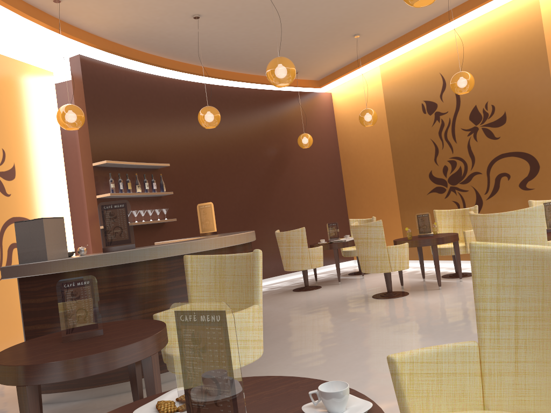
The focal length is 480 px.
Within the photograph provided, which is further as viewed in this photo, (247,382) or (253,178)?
(253,178)

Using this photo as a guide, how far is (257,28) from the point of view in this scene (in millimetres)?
6994

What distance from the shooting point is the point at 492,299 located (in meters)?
1.62

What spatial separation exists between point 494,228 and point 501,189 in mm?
3251

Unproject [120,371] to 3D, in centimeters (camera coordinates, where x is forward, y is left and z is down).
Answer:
(369, 120, 128)

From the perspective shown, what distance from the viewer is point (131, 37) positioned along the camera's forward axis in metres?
6.72

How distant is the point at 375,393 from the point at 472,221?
2.32 meters

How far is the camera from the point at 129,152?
718cm

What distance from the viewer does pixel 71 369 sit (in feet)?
7.09

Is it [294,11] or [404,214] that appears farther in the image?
[404,214]

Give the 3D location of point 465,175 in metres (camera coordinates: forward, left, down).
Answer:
(7.80, -3.10, -0.51)

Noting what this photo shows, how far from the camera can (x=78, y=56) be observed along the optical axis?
6.57 metres

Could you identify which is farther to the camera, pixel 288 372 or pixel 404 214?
pixel 404 214

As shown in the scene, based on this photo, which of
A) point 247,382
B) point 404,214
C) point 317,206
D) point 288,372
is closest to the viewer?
point 247,382

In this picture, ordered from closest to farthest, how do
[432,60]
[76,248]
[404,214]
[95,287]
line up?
[95,287] → [76,248] → [432,60] → [404,214]

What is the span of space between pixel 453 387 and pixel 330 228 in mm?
6697

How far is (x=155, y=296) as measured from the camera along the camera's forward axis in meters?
3.83

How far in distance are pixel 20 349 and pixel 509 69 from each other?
7.11 meters

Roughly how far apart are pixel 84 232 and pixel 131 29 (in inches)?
125

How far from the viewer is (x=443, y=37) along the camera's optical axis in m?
7.90

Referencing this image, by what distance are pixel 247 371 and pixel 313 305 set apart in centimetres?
257

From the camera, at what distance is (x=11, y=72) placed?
20.9ft

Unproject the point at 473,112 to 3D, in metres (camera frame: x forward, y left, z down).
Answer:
(7.56, -3.14, -1.50)
